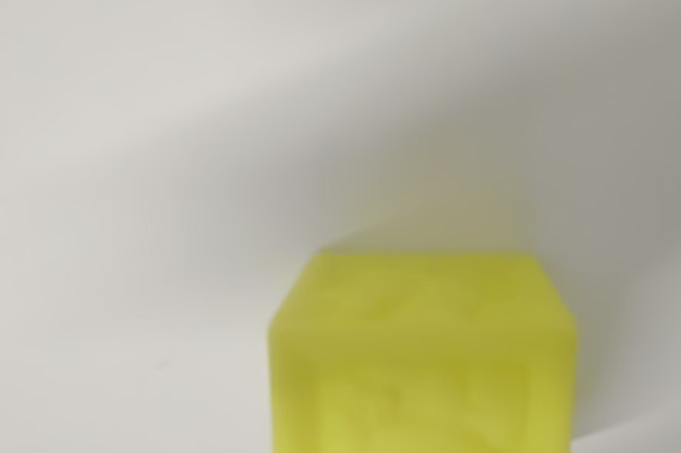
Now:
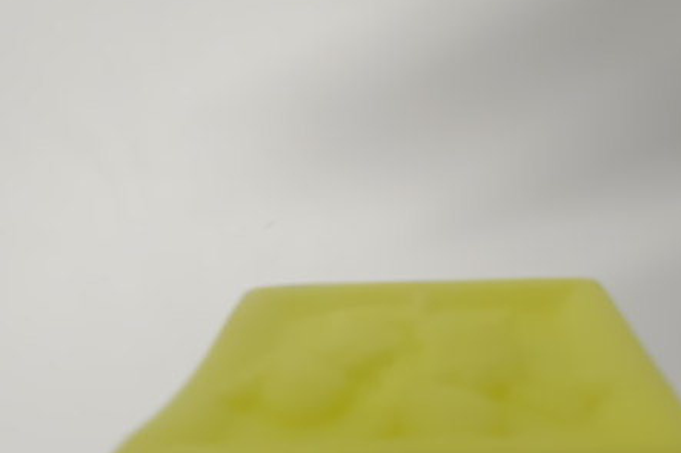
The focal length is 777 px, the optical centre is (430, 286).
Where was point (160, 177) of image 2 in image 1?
out of view
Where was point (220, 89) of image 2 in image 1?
[84, 157]
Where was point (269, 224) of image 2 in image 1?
[165, 370]
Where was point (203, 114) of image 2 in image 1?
[56, 196]
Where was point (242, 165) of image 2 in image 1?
[120, 277]
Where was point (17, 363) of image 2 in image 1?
out of view
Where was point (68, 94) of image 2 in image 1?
out of view
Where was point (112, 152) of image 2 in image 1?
out of view
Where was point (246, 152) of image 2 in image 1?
[127, 258]
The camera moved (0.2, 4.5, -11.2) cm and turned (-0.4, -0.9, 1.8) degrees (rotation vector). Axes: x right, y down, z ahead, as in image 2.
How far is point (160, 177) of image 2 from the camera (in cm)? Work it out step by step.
In image 1: out of view, so can't triangulate
Depth by eye ≈ 30.0 cm
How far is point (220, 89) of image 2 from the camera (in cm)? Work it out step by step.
In image 1: (84, 157)
Lens distortion: small
With the camera's turn undone = (84, 157) rotated by (0.4, 0.9, -1.8) degrees = (94, 163)
Parallax in x = 94 − 220 = -126 px
Pixels from centre = 94 − 430 = -336 px
Depth = (focal length × move right − pixels from centre × move ahead) ÷ parallax = (777 × 0.2 − (-336) × (-11.2)) ÷ (-126) = (155.4 − 3763.2) ÷ (-126) = -3607.8 ÷ (-126) = 28.6 cm
